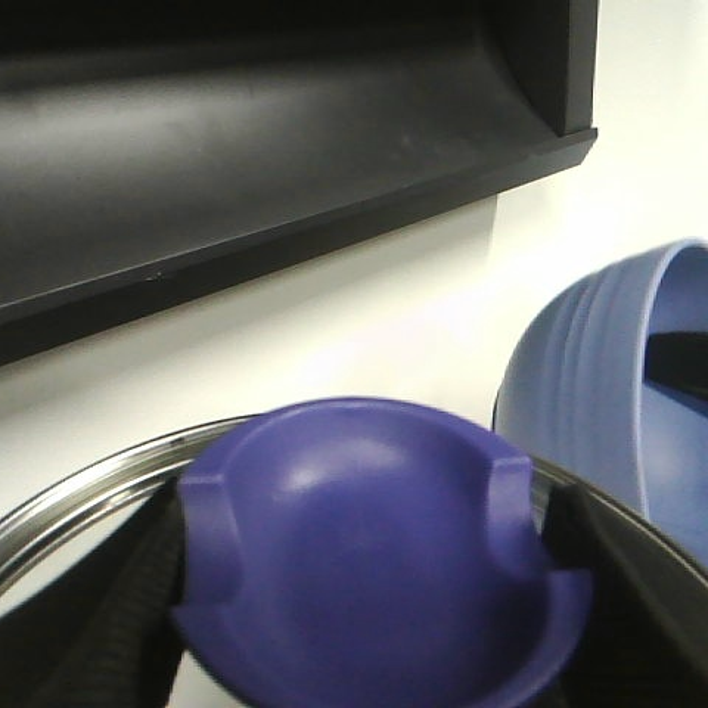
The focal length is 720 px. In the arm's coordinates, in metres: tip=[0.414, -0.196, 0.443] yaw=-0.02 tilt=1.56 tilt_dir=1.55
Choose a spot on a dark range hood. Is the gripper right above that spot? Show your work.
Dark range hood: pixel (120, 161)
Spot straight below the gripper: (376, 531)
Gap right in the picture ≈ -0.093 m
Gap up in the picture ≈ 0.193 m
Picture right, in the arm's axes = (cos(yaw), sin(yaw)) = (cos(-0.02), sin(-0.02)) = (1.000, -0.020)
Picture up, in the arm's axes = (-sin(yaw), cos(yaw)) = (0.020, 1.000)
Move = gap right × picture right + gap up × picture up = -0.093 × (1.000, -0.020) + 0.193 × (0.020, 1.000) = (-0.089, 0.195) m
Target = tip + move = (0.414, -0.196) + (-0.089, 0.195) = (0.325, -0.001) m
Length of the move = √((-0.089)² + 0.195²) = 0.214 m
Lined up (within 0.02 m)? 0.214 ≥ 0.02, so no
